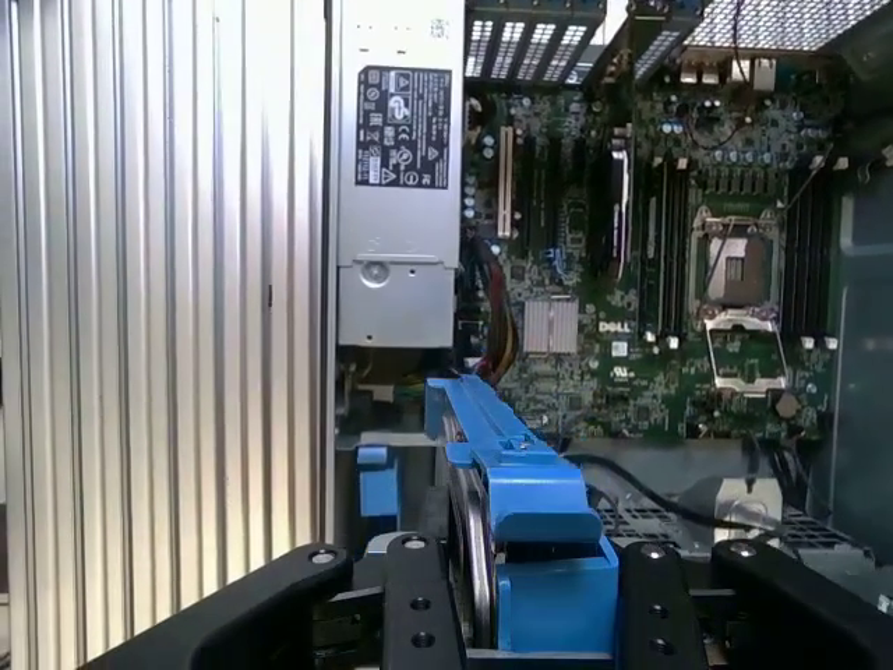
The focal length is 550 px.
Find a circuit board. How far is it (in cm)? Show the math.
Position in the image: (636, 373)
Endpoints: (647, 435), (652, 89)
Apparent size = √((652 - 647)² + (435 - 89)²) = 346 px
Physical size ≈ 28.5 cm
Distance from the camera = focal length × physical size / apparent size = 550 × 28.5 / 346 = 45.3 cm
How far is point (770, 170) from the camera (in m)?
0.450
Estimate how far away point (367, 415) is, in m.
0.324
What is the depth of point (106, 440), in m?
0.457
